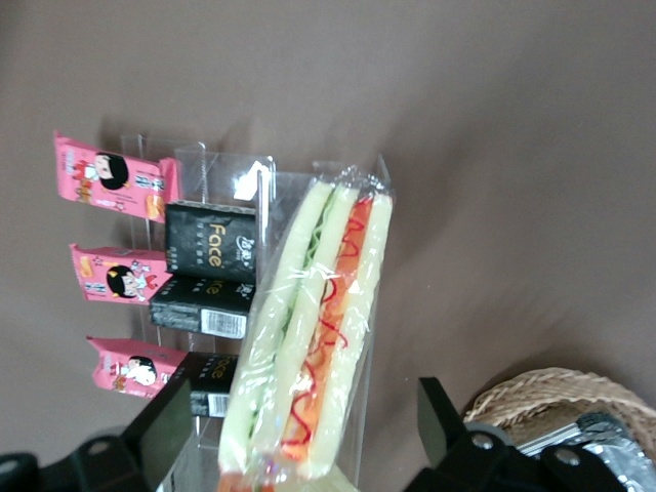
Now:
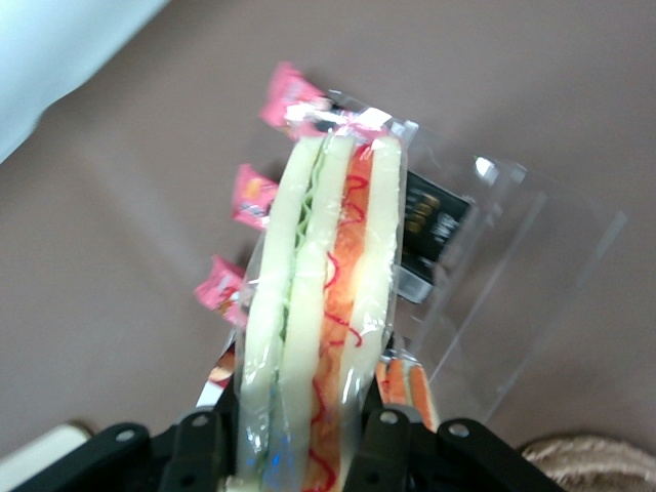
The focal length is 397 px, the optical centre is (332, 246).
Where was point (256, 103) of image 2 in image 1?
hidden
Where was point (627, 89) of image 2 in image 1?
[411, 17]
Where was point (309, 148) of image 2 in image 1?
moved
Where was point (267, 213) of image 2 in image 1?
[110, 284]
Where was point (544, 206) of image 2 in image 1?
[385, 167]
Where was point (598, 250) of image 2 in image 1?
[456, 190]
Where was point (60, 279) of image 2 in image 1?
out of view
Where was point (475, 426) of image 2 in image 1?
on the gripper
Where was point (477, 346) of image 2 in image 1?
[385, 325]
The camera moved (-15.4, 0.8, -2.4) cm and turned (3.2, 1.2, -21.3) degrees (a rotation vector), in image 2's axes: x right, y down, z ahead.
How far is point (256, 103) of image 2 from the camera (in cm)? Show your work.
Match in image 1: hidden, so can't triangulate
Depth by eye ~ 43.5 cm
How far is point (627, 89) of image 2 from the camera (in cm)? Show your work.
Match in image 1: (411, 17)
Lens distortion: small
Without the rotation = (411, 17) rotated by (-3.2, -1.2, 21.3) degrees = (472, 87)
Parallax in x = 472 - 627 = -155 px
Pixels from centre = 472 - 332 = 140 px
Depth = (focal length * move right - pixels from centre * move ahead) / parallax = (397 * (-15.4) - 140 * (-2.4)) / (-155) = (-6113.8 - (-336)) / (-155) = -5777.8 / (-155) = 37.3 cm
